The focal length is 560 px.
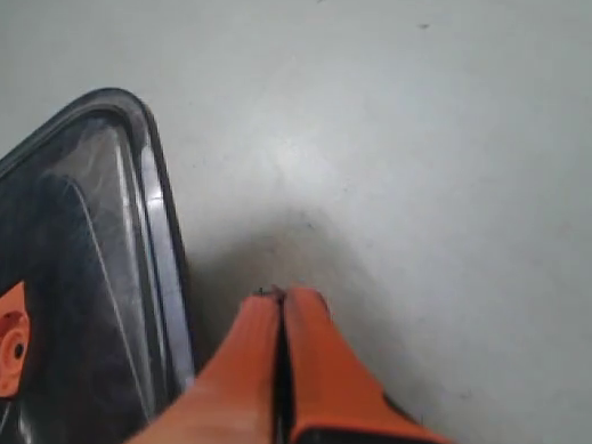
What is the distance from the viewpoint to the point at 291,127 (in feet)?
0.871

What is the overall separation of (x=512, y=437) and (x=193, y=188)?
18.4 cm

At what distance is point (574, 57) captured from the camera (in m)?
0.200

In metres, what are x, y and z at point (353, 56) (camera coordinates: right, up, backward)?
(0.027, 0.077, -0.259)

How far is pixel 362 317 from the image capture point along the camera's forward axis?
0.697ft

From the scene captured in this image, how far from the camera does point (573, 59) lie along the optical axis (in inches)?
7.85

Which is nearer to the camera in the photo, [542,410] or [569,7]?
[542,410]

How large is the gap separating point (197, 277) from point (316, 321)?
0.571 ft

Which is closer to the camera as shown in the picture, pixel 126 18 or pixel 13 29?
pixel 126 18

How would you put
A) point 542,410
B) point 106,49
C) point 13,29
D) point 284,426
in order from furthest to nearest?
point 13,29, point 106,49, point 542,410, point 284,426

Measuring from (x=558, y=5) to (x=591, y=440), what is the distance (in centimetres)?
15.0

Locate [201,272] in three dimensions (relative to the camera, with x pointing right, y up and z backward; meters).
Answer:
(-0.045, -0.024, -0.268)

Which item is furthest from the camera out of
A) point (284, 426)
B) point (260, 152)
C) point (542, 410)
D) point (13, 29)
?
point (13, 29)

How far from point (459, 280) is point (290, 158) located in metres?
0.099

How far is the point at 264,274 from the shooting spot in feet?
0.806

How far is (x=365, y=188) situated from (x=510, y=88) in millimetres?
66

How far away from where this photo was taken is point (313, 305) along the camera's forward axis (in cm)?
10.7

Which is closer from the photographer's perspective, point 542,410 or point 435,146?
point 542,410

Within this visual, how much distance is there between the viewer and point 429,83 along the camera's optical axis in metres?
0.230

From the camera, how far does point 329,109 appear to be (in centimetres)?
25.6

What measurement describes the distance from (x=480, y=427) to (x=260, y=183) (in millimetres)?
139

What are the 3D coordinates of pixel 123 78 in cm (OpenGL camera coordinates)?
(-11.4, 9.5, -36.6)

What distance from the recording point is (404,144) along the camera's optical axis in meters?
0.227
